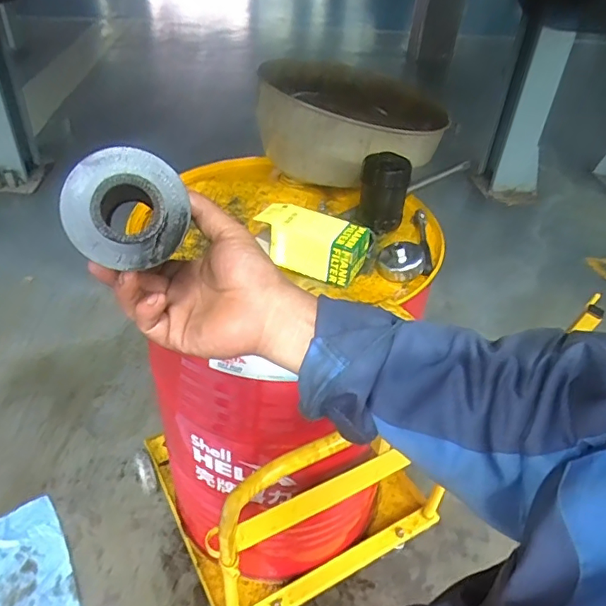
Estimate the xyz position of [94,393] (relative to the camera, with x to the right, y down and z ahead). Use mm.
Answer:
(-731, 318, 1821)

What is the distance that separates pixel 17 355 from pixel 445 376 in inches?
67.28

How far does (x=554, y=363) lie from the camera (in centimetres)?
36.4

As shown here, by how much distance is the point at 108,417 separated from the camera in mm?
1845

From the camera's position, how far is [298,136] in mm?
969

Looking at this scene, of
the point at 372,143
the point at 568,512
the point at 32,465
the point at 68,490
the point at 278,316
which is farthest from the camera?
the point at 32,465

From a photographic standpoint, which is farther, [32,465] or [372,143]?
[32,465]

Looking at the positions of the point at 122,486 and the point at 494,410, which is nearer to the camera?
the point at 494,410

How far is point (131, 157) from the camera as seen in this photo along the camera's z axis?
297 millimetres

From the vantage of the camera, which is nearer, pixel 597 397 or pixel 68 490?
pixel 597 397

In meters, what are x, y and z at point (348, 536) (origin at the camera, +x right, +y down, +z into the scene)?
(0.109, 0.558, 1.243)

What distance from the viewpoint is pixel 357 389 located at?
0.35m

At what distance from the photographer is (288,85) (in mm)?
1237

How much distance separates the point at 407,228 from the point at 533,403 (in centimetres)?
67.5

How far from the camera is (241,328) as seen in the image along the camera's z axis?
35.9cm

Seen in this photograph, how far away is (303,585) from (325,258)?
0.83 m

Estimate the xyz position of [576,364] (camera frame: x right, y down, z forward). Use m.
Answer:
(0.182, 0.041, 0.346)

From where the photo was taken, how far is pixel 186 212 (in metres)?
0.31

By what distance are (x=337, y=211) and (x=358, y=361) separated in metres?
0.75

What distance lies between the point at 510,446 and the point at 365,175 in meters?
0.64

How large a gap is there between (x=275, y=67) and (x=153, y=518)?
1217 mm

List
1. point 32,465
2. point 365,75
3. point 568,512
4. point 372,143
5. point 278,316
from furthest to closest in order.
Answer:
point 32,465 > point 365,75 > point 372,143 > point 278,316 > point 568,512

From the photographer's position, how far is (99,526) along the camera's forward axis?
143.1 centimetres
